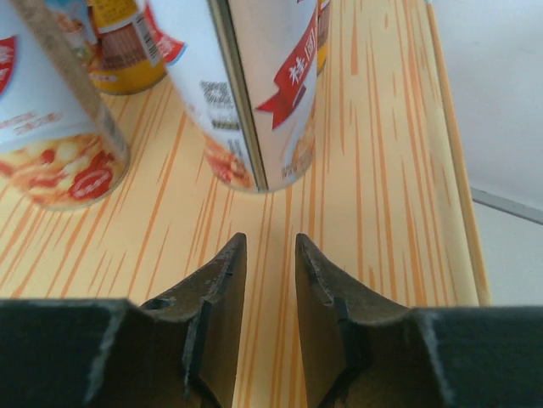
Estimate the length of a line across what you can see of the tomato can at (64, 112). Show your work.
True span ≈ 8.7 cm
Endpoints: (64, 39), (64, 209)
Apparent span = 209 − 39 = 170 px
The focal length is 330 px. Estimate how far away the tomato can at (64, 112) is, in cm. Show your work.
Distance = focal length × true span / apparent span = 330 × 8.7 / 170 = 16.9 cm
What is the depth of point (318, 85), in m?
0.219
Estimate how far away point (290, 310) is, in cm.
15.0
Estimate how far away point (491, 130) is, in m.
0.441
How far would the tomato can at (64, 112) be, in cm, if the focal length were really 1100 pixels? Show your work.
Distance = focal length × true span / apparent span = 1100 × 8.7 / 170 = 56.3 cm
